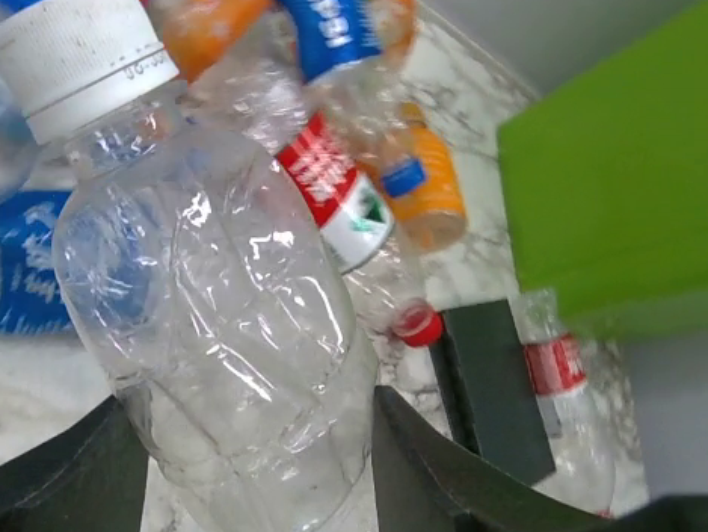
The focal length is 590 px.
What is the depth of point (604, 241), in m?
0.53
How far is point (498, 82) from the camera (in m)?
0.68
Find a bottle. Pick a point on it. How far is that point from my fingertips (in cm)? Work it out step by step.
Where the fingertips would meet: pixel (261, 398), depth: about 14.9 cm
Bottle: pixel (204, 293), depth: about 12.4 cm
Ahead = object depth - fingertip depth = 12.4 - 14.9 = -2.5 cm
Right of the fingertips: about -1.1 cm
Down from the fingertips: about -2.5 cm
Straight-line distance = sqrt(ahead^2 + right^2 + down^2) = sqrt((-2.5)^2 + (-1.1)^2 + (-2.5)^2) = 3.7 cm
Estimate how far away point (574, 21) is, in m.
0.65
